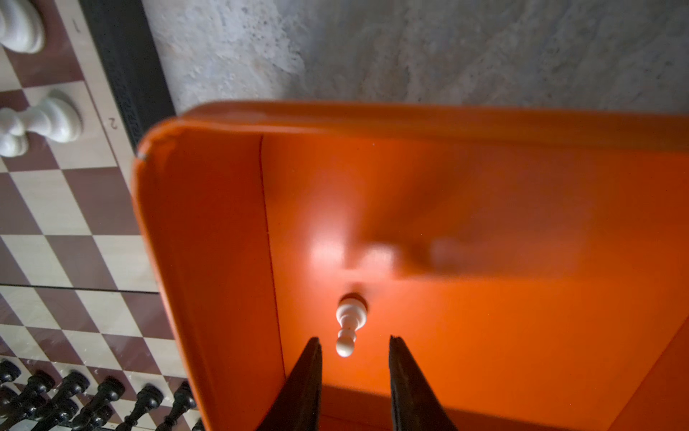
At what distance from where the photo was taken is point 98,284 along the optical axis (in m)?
0.132

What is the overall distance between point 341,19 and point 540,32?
65 mm

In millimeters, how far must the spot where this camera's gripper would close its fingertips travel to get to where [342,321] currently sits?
23

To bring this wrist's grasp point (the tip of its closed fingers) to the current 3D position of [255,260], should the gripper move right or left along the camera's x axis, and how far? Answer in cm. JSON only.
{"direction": "left", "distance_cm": 4.2}

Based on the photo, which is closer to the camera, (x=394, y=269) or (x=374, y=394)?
(x=394, y=269)

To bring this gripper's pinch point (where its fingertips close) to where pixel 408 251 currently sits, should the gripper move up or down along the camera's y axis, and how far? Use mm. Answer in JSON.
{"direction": "up", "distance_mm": 34}

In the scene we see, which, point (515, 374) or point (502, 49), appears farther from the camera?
point (515, 374)

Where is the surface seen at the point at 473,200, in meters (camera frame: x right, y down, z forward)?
(0.048, -0.004, 0.097)

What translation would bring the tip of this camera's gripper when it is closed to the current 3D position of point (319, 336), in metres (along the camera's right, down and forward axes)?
(-0.018, 0.015, 0.043)

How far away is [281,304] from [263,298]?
0.059ft

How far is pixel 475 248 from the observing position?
4.09 inches

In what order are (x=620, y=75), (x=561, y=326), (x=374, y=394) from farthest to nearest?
(x=374, y=394), (x=561, y=326), (x=620, y=75)

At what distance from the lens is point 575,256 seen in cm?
9.9

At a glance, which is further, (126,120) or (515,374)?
(515,374)

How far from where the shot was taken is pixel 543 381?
0.125 meters

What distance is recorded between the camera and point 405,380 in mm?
72

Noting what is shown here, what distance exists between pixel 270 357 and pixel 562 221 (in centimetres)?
14.8

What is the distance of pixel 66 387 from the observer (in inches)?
6.53

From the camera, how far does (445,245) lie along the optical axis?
105 mm

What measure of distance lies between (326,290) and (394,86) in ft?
0.305

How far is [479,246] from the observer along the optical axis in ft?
0.339

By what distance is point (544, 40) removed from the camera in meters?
0.078

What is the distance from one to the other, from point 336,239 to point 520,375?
0.117m

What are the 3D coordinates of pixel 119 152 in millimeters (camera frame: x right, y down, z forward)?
(-98, -23, 101)

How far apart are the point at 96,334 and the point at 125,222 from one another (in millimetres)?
91

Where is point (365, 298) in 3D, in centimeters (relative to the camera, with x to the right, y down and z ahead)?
(0.6, 4.1, 12.3)

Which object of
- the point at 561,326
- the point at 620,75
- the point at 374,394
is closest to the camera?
the point at 620,75
